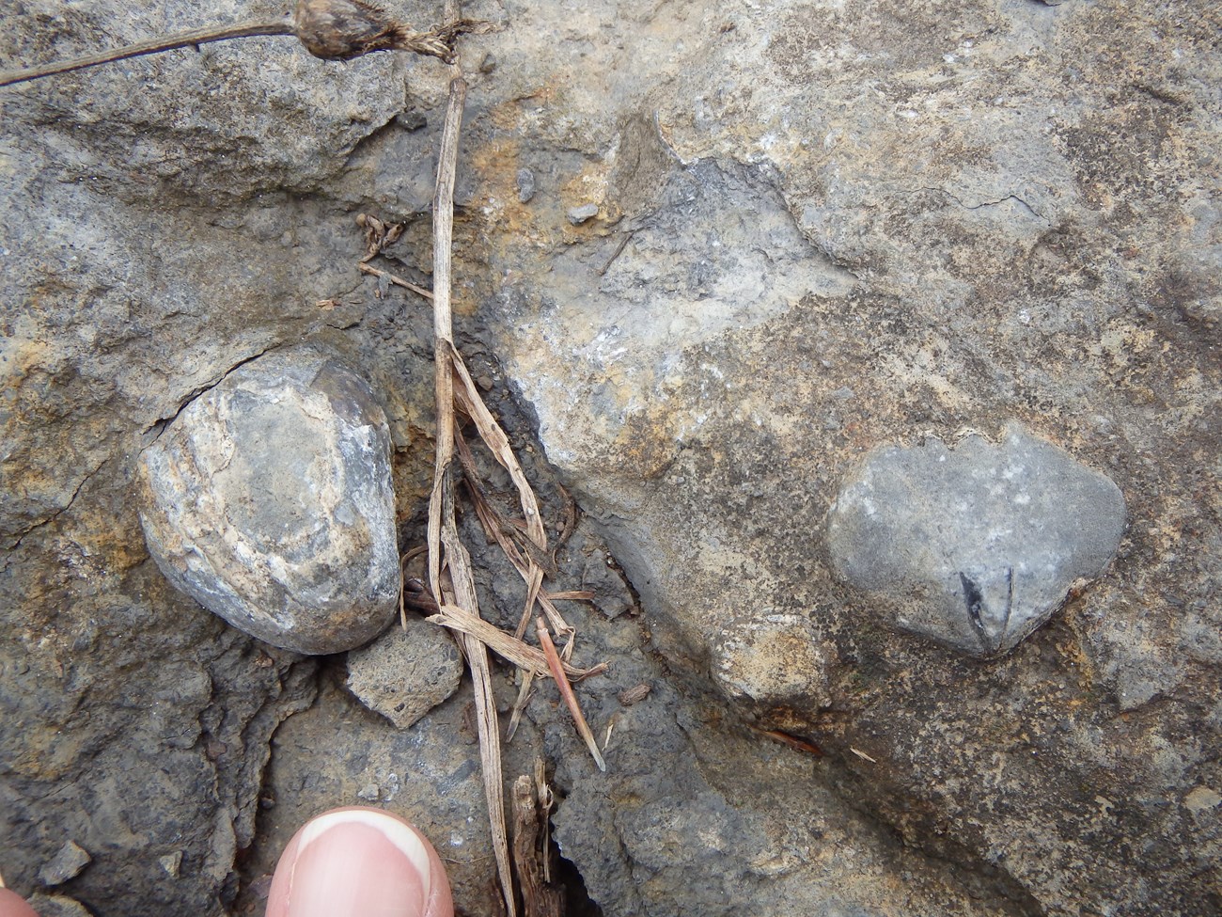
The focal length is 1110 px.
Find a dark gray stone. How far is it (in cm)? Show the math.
Pixel: (280, 504)
Opposite edges: (243, 365), (317, 651)
Size in the image = sqrt((317 - 243)**2 + (651 - 365)**2) = 295 px
Real size ~ 2.9 cm
Depth = focal length * real size / size in the image = 1110 * 2.9 / 295 = 10.9 cm
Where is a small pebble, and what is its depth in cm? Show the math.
Pixel: (406, 671)
Opposite edges: (353, 693), (457, 648)
Size in the image = sqrt((457 - 353)**2 + (693 - 648)**2) = 113 px
Real size ~ 1.2 cm
Depth = focal length * real size / size in the image = 1110 * 1.2 / 113 = 11.8 cm
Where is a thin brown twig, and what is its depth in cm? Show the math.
Pixel: (504, 642)
Opposite edges: (438, 611), (587, 676)
Size in the image = sqrt((587 - 438)**2 + (676 - 611)**2) = 163 px
Real size ~ 1.8 cm
Depth = focal length * real size / size in the image = 1110 * 1.8 / 163 = 12.3 cm
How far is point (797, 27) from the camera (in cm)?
11.6
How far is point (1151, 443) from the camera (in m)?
0.10
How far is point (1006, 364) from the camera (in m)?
0.11
